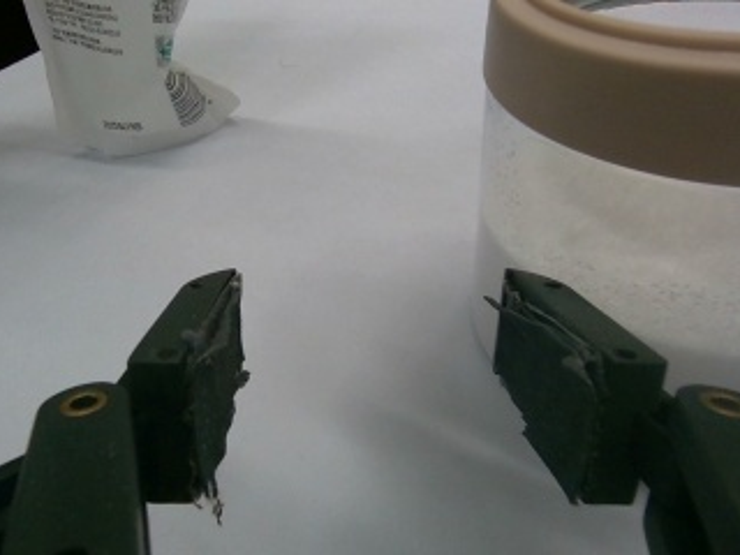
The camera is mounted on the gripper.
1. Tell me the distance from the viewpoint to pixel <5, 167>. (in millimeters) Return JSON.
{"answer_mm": 256}
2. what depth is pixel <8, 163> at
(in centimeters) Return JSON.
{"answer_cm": 26.0}
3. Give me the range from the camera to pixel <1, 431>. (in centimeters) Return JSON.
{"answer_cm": 14.4}
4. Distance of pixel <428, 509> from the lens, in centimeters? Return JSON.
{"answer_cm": 12.1}
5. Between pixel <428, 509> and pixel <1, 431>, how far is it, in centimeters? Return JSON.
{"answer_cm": 13.0}
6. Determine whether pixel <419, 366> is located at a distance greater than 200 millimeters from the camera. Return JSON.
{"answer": false}
